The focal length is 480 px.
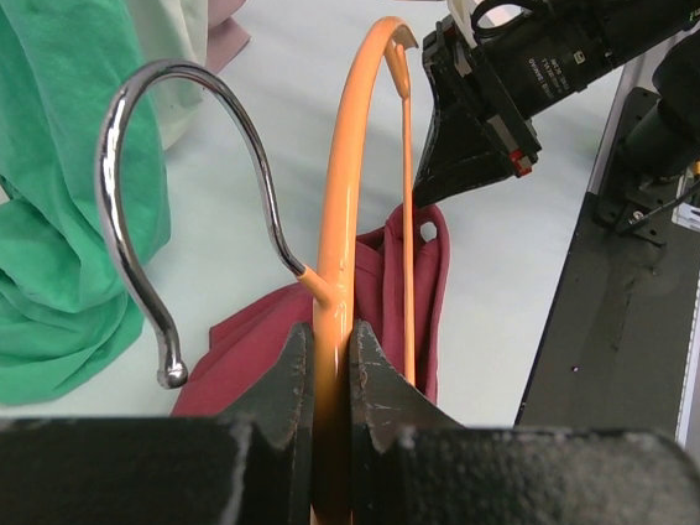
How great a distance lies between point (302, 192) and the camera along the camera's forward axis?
1.489ft

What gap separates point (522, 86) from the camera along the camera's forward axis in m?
0.299

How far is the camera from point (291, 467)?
62 mm

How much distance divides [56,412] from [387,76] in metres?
0.448

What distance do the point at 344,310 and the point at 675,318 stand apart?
1.371ft

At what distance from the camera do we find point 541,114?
53.5cm

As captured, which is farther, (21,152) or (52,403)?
(52,403)

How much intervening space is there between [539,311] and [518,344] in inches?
1.55

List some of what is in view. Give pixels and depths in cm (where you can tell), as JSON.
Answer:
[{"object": "orange bar", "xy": [349, 199], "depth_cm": 15.2}, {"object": "metal hook", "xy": [111, 164]}]

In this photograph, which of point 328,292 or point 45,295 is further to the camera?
point 45,295

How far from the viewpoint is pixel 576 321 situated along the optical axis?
422 mm

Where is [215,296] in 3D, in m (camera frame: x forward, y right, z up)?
(0.398, -0.111, -0.028)

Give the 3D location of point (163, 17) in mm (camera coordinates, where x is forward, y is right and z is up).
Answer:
(354, -136, 179)

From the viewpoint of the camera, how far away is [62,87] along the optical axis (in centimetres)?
23.6

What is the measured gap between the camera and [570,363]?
1.323ft

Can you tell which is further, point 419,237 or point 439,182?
point 419,237

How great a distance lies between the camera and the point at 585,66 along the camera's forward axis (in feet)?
0.949

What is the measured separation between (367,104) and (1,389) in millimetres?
332
